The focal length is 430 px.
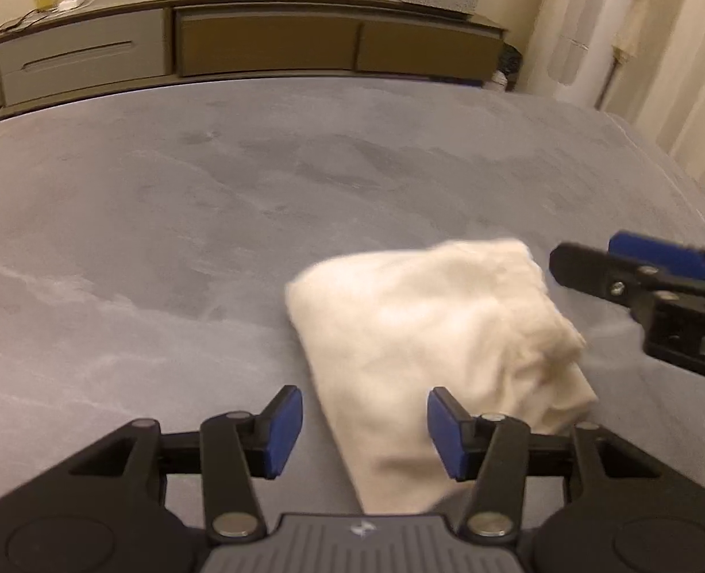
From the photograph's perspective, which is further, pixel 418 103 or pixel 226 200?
pixel 418 103

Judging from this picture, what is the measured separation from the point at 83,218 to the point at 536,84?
72.89 inches

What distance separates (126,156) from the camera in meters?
0.327

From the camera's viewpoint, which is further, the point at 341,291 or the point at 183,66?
the point at 183,66

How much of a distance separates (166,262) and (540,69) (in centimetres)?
182.9

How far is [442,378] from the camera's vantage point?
166mm

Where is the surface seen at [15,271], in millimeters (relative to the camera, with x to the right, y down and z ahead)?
(-226, -13, 225)

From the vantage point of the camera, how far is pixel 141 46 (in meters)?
1.042

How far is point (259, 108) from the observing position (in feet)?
1.344

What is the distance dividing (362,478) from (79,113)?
469mm

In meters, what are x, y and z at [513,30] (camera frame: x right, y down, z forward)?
(0.738, -1.199, 1.656)

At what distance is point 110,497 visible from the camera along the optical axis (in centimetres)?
6.0

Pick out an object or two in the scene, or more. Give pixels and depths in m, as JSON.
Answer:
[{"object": "cream-white folded garment", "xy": [435, 345], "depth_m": 0.172}, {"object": "long low sideboard", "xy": [258, 43], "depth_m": 1.142}, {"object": "grey marbled table", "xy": [131, 208], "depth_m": 0.279}]

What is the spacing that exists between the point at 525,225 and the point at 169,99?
0.383 metres

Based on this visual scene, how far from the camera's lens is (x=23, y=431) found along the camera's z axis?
0.159 m

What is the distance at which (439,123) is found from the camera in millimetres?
440

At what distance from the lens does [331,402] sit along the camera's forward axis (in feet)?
0.568

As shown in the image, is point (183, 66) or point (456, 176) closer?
point (456, 176)
